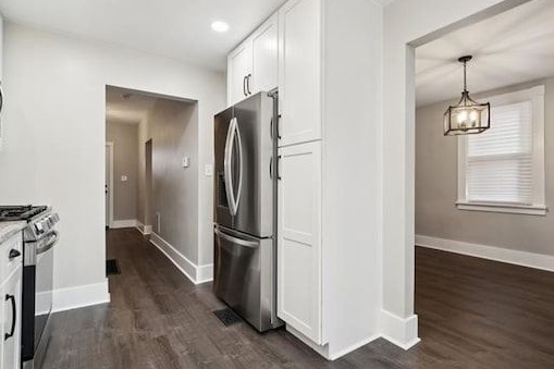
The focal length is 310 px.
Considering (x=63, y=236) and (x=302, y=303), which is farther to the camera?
(x=63, y=236)

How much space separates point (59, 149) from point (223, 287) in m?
1.96

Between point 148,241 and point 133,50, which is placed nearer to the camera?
point 133,50

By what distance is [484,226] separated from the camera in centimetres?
463

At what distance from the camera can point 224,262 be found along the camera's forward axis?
280 cm

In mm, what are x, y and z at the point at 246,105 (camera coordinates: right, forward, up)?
(-245, 2434, 641)

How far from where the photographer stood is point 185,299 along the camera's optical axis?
9.83 ft

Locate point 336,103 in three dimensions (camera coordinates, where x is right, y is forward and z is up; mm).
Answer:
(403, 2045, 546)

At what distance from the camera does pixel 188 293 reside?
3.17 metres

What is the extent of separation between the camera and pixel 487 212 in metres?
4.61

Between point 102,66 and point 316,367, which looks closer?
point 316,367

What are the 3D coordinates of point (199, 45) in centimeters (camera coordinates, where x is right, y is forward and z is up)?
(-77, 299, 138)

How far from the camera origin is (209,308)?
9.18 feet

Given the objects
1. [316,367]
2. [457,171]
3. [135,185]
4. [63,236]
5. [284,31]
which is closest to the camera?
[316,367]

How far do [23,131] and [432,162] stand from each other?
5567 millimetres

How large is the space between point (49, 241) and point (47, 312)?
51cm

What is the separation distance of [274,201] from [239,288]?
814mm

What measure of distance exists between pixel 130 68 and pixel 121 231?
15.5 feet

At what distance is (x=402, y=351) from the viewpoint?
2121 mm

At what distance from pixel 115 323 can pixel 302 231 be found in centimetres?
172

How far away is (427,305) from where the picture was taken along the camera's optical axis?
288 centimetres

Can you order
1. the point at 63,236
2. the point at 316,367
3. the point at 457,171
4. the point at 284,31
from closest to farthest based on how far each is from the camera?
the point at 316,367
the point at 284,31
the point at 63,236
the point at 457,171

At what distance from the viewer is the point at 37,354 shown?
72.2 inches
